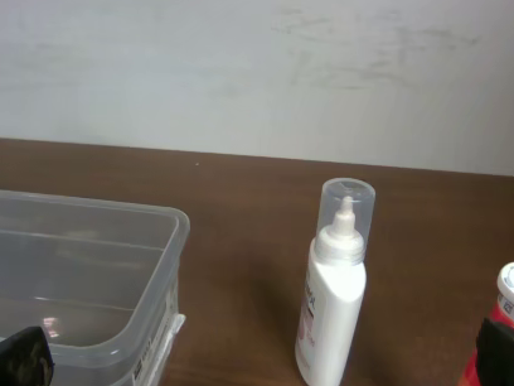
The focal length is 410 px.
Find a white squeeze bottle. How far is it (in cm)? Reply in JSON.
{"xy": [335, 271], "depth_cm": 23.6}
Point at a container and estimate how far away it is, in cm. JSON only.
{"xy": [14, 261], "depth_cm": 32.4}
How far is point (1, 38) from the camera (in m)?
0.583
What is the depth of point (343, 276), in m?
0.235
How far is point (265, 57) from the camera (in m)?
0.563
